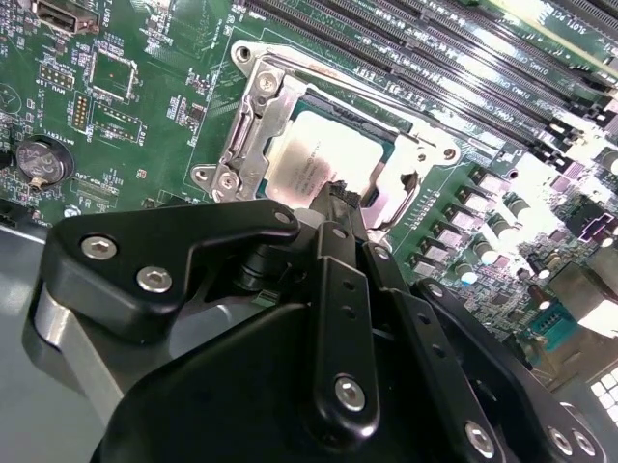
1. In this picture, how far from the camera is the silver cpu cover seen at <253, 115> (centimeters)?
15.3 centimeters
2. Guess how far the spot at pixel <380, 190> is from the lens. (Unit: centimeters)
16.4 centimeters
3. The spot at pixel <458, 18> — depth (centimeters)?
13.5 centimeters
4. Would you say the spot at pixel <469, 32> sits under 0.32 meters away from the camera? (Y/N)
Y
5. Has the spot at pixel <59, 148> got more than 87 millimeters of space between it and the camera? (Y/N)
Y
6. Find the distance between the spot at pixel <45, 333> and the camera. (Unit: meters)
0.076 meters
